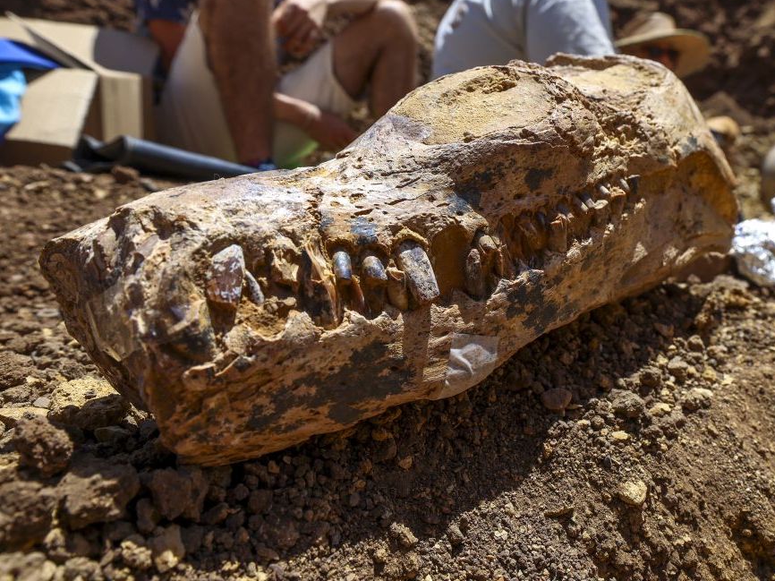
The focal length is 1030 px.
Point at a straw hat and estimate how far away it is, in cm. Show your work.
Location: (668, 38)
Edge pixels: (627, 26), (708, 56)
Span in the image = √((708 − 627)² + (56 − 26)²) = 86 px
True span ≈ 29.0 cm
Depth = focal length × true span / span in the image = 1030 × 29.0 / 86 = 347.3 cm
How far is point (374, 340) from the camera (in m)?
1.67
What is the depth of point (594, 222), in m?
1.93
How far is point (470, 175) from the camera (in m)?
1.78
